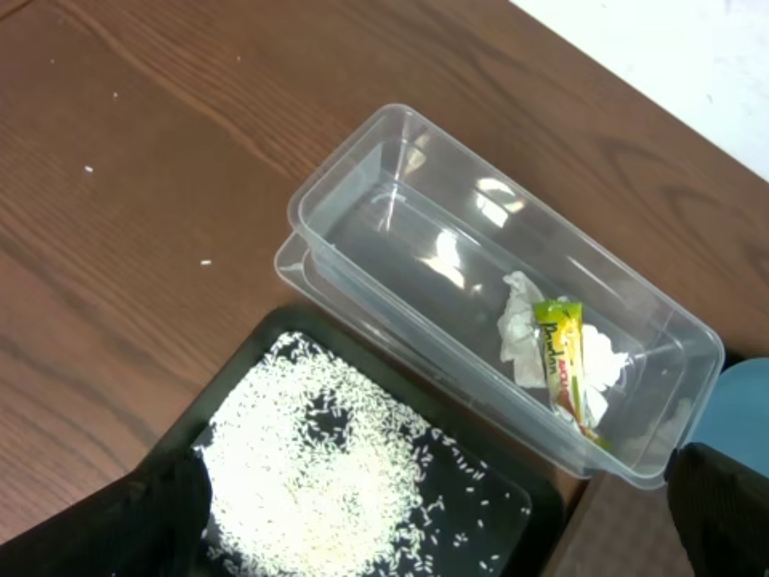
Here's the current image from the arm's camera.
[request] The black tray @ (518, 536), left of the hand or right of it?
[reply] right
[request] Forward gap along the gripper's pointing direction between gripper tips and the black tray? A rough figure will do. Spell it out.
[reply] two hundred eleven millimetres
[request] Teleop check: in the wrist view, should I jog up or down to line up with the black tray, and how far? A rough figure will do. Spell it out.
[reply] two hundred eighty-two millimetres down
